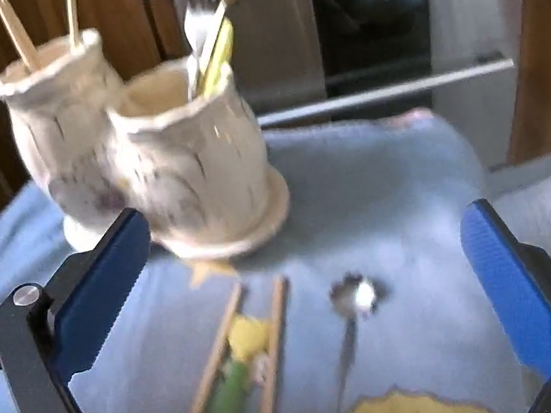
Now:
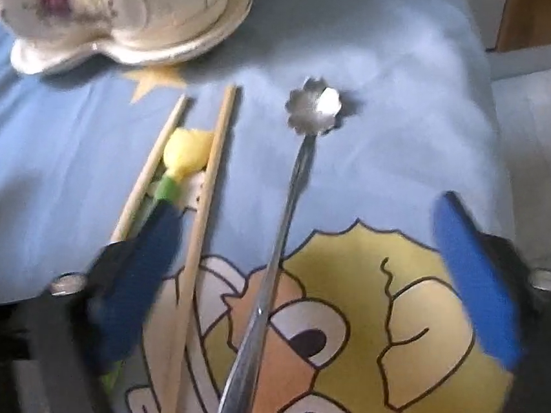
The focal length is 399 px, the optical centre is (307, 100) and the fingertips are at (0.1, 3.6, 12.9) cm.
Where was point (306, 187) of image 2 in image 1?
[352, 364]
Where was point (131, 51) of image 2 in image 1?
[187, 245]
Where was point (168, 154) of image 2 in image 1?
[233, 339]
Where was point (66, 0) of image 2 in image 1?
[124, 202]
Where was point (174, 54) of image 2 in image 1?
[228, 252]
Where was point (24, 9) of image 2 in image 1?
[84, 204]
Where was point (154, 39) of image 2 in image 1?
[208, 236]
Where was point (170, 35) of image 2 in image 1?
[223, 233]
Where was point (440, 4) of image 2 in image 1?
[453, 182]
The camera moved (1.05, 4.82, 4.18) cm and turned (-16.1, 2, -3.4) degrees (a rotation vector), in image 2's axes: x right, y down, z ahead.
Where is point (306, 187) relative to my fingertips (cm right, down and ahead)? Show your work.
Same point in image 1: (352, 364)
Lens distortion: too large to triangulate
Depth ≈ 16.4 cm
Right of the camera = (x - centre x) × depth / focal length = (306 - 307) × 16.4 / 399 = 0.0 cm
Down from the camera = (y - centre y) × depth / focal length = (187 - 100) × 16.4 / 399 = 3.6 cm
Offset = (right, down, depth) - fingertips = (0.0, 3.6, 16.4) - (0.1, 3.6, 12.9) = (-0.1, 0.0, 3.5) cm
Would closing now pinch that exact spot? no
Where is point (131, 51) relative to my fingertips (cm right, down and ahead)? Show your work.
Same point in image 1: (187, 245)
Lens distortion: too large to triangulate
Depth ≈ 21.2 cm
Right of the camera ≈ -10.1 cm
Down from the camera ≈ -2.8 cm
Offset = (right, down, depth) - fingertips = (-10.1, -2.8, 21.2) - (0.1, 3.6, 12.9) = (-10.2, -6.4, 8.3) cm
Would closing now pinch that exact spot? no
